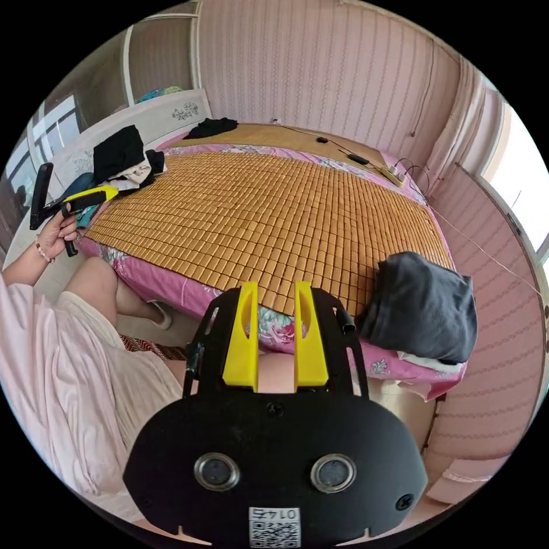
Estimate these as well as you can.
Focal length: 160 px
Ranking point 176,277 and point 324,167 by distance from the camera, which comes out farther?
Point 324,167
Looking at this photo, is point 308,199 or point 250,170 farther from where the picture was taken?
Point 250,170
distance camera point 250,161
28.9 inches
